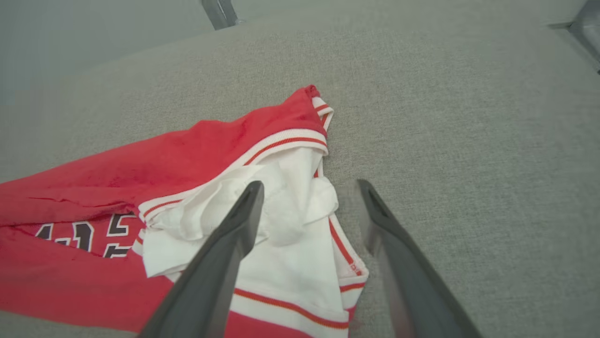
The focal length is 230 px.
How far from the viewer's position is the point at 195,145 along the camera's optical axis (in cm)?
20.1

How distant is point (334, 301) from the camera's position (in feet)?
0.44

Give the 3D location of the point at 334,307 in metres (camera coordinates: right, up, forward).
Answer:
(0.021, -0.082, 0.134)

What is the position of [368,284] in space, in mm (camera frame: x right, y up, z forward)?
(43, -72, 141)

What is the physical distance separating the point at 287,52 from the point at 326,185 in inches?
6.98

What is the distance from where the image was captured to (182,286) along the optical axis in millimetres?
61

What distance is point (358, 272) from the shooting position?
14.4 centimetres

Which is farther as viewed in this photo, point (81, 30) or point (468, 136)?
point (81, 30)

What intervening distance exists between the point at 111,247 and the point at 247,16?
2.037 feet

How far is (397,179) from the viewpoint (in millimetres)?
167

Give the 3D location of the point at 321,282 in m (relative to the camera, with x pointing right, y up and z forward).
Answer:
(0.014, -0.070, 0.139)

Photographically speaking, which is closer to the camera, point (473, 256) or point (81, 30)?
point (473, 256)

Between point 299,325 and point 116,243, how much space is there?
159 millimetres

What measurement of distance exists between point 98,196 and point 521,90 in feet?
1.21

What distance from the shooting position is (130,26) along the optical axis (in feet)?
1.92

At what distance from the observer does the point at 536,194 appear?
0.14 meters

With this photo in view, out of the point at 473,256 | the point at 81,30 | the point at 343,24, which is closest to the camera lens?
the point at 473,256

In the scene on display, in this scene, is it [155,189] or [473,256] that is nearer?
[473,256]

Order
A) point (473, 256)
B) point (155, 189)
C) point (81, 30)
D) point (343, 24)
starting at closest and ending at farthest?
point (473, 256) → point (155, 189) → point (343, 24) → point (81, 30)

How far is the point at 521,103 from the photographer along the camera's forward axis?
0.18 m

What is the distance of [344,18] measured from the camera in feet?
0.90

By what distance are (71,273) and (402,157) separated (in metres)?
0.27

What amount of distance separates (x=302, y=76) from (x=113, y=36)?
67.9 cm
